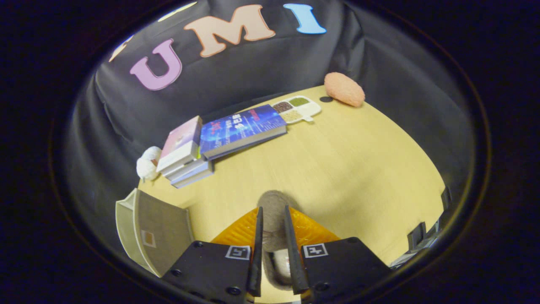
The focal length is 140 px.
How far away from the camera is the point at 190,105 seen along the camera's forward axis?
60.1 cm

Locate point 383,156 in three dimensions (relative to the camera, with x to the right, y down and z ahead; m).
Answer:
(0.298, -0.002, 0.288)

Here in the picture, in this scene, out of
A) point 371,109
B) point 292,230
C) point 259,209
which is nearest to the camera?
point 292,230

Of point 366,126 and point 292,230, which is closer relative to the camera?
point 292,230

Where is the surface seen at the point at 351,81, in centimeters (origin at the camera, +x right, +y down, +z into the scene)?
(30.0, -33.4, 39.2)

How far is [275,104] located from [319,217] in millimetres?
511

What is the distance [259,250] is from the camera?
7.1 cm

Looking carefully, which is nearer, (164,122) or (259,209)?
(259,209)

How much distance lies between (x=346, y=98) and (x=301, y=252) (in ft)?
1.761

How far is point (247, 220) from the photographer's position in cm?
11.2

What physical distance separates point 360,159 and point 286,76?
1.976ft

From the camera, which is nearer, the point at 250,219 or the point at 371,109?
the point at 250,219

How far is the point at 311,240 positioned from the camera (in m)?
0.079

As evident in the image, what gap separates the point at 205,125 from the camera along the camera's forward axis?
0.470m

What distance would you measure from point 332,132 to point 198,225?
48.9 centimetres

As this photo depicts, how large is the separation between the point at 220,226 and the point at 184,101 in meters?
0.696

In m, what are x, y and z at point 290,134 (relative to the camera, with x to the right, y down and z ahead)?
(0.050, -0.083, 0.417)

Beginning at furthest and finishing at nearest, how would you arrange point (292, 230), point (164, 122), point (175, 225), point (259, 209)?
point (164, 122), point (175, 225), point (259, 209), point (292, 230)

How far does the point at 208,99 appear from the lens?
2.000 ft

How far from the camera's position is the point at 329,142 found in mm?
362

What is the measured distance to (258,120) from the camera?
0.438 metres

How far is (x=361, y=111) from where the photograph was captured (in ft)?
1.353

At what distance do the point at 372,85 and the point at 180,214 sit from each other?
42.15 inches
